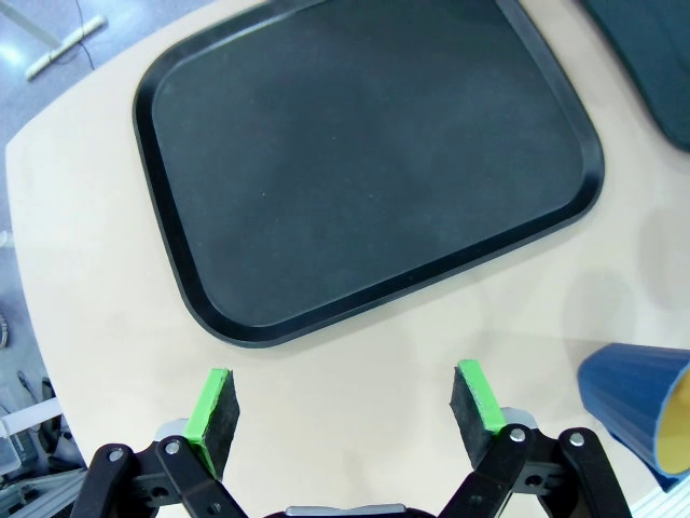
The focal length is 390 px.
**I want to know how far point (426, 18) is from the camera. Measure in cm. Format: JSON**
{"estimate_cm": 27.8}

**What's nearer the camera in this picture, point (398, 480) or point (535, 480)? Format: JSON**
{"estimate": "point (535, 480)"}

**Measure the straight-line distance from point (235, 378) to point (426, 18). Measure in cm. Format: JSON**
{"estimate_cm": 33.0}

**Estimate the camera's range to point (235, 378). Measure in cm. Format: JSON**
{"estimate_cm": 28.1}

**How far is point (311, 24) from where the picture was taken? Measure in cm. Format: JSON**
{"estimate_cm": 28.4}

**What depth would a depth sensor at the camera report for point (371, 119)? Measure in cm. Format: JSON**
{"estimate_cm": 27.8}

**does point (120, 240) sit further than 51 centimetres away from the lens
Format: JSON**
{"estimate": false}

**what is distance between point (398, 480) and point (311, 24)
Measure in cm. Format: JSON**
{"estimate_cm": 37.6}

